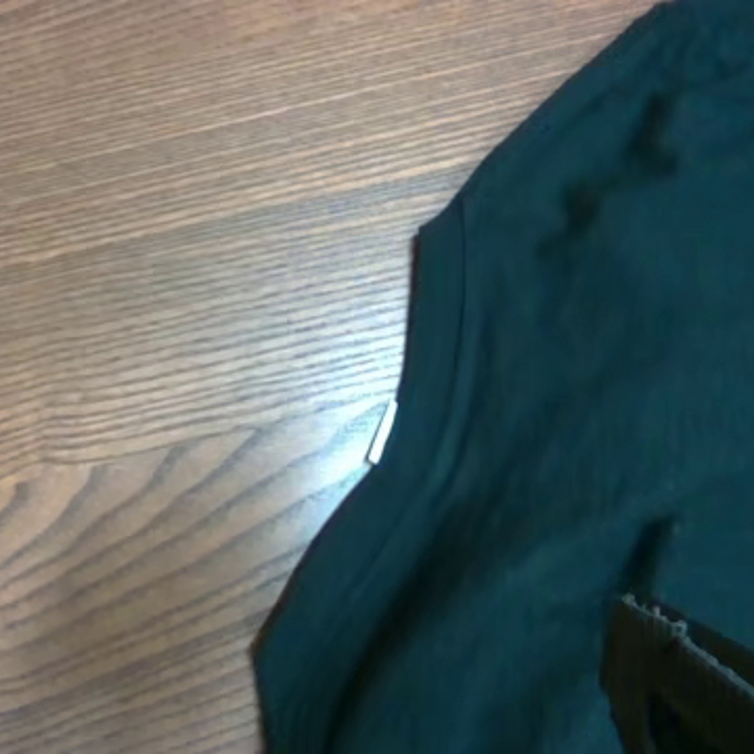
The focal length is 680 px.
- Suppose the black fabric at (675, 436) moved straight down the image without any sideways drift. Would it end up in the right half of the frame?
1: no
2: yes
- 2: yes
- If the camera had to dodge the black fabric at (675, 436), which way should it dodge, left or right?
1: right
2: left
- 2: left
